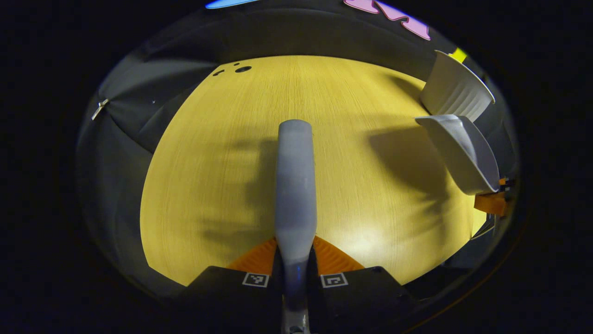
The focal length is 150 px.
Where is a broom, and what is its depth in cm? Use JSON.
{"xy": [295, 185], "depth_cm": 11.8}
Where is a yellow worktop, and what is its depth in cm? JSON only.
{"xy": [324, 93], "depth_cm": 26.3}
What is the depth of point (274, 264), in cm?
8.5
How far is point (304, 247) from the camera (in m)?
0.10
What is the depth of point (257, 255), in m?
0.10
